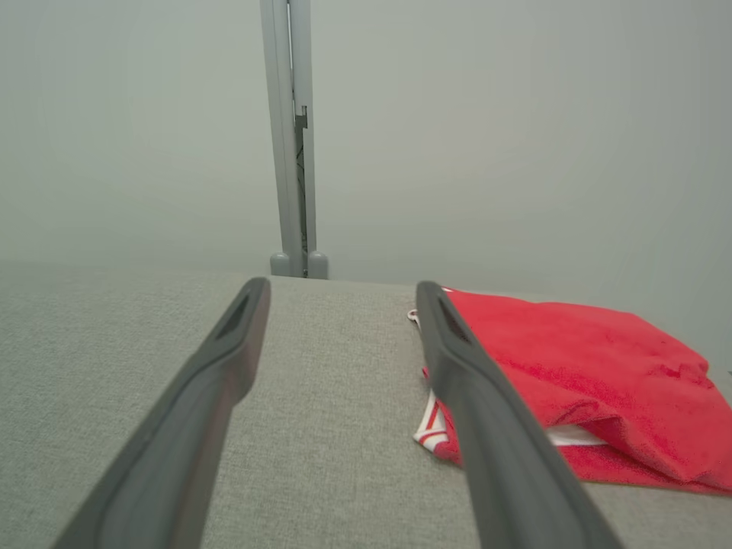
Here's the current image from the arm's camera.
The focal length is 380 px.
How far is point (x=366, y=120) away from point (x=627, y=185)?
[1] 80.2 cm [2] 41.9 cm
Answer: 2
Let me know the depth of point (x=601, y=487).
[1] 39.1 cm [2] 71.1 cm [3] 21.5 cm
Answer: 3
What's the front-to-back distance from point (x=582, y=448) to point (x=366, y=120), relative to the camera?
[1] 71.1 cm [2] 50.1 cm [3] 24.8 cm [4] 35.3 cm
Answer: 4
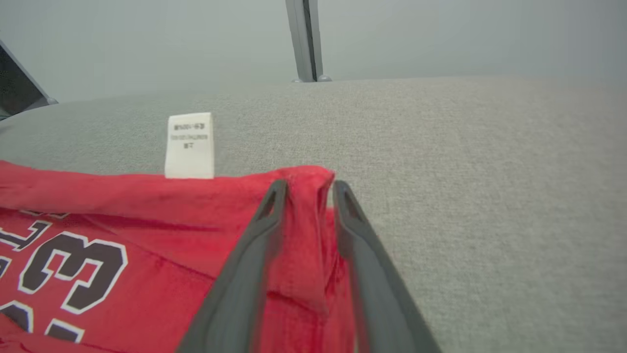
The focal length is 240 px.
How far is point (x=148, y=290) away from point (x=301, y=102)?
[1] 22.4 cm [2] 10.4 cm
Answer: 1
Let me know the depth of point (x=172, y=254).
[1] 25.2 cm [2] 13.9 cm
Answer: 2
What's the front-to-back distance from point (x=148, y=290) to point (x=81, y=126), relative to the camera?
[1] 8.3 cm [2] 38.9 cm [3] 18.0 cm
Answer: 3
